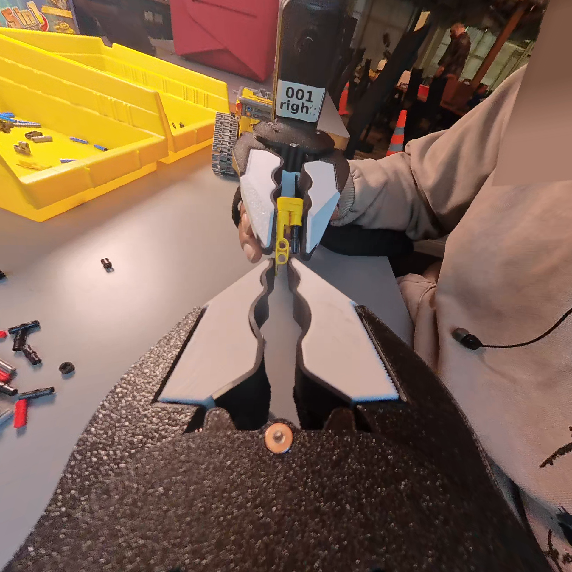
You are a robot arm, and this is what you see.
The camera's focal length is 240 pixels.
Estimate the camera's range to pixel (284,322).
Answer:
~0.24 metres
How much extra distance from the camera does pixel (531,452) have compared with pixel (122,384)?
Answer:
~0.09 metres
Estimate depth: pixel (88,362).
Answer:
~0.17 metres
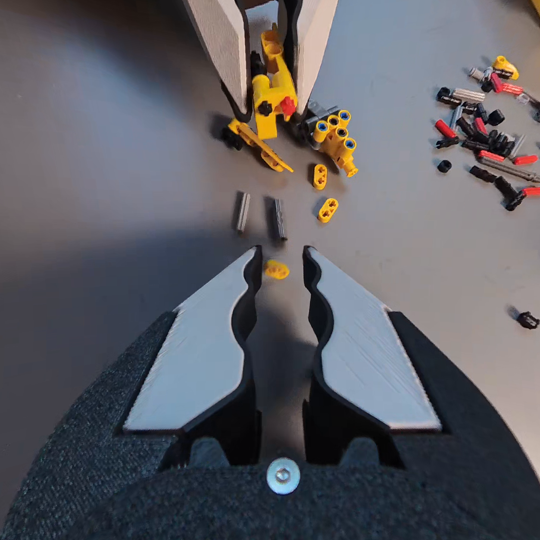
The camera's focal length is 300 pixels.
Estimate the camera's range to pixel (194,8).
Answer:
~0.11 metres
How much extra distance from the camera does pixel (376,133) have compared with pixel (394,362)?
Answer:
~0.13 metres
Estimate depth: pixel (7,405).
Answer:
~0.13 metres
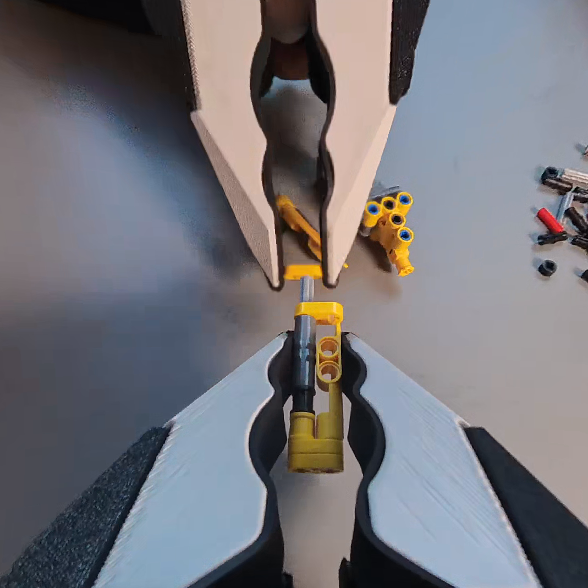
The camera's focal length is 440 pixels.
Estimate the camera's range to pixel (423,254).
Answer:
~0.22 metres
How much extra distance from the camera does pixel (443,50) have compared with pixel (21,432)?
Answer:
~0.15 metres
Estimate depth: pixel (254,262).
Answer:
~0.21 metres
